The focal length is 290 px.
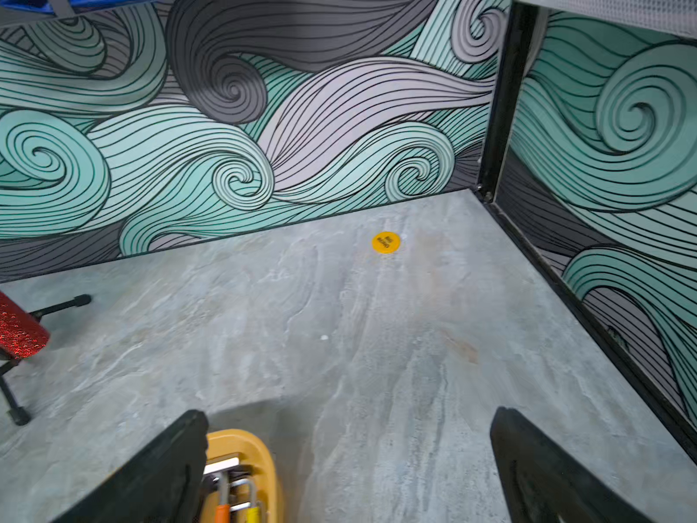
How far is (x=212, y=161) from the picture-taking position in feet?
1.70

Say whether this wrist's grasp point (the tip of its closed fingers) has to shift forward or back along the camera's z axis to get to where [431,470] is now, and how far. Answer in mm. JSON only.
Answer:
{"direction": "forward", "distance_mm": 186}

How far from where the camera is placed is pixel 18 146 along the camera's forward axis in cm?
45.0

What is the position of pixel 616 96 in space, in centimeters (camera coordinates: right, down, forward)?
(31.2, -17.9, 34.7)

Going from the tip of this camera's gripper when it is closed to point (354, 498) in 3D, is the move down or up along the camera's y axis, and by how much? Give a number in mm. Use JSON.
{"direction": "down", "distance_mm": 152}

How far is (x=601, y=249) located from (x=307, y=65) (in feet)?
1.62

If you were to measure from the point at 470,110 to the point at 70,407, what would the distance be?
74.2cm

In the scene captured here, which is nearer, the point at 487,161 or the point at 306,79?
the point at 306,79

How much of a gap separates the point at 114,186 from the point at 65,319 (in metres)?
0.23

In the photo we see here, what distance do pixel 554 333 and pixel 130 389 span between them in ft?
1.78

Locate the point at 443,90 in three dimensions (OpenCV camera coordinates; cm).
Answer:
(16.6, -27.8, 51.5)

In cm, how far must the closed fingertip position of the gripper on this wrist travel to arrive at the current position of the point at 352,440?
24.3

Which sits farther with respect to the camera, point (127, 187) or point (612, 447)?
point (127, 187)

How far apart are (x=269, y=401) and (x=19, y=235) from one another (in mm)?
586

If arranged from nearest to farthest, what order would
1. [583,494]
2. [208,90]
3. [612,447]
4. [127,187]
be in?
[583,494] < [612,447] < [208,90] < [127,187]

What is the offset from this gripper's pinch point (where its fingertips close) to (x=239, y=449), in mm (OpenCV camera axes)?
(-104, 120, 187)

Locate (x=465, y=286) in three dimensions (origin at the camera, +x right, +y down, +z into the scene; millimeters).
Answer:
(172, 35, 439)

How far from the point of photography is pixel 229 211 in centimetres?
57.9

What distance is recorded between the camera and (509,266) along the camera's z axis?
0.46 metres

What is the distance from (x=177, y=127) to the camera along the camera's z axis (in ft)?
1.56

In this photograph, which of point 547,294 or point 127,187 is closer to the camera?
point 547,294

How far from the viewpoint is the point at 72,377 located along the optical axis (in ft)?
1.29

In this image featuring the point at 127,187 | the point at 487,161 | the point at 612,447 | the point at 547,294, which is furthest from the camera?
the point at 487,161

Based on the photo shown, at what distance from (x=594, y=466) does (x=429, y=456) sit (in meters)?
0.14

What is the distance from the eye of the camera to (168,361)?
398 mm

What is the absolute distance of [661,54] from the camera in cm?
29.7

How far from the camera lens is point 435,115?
541mm
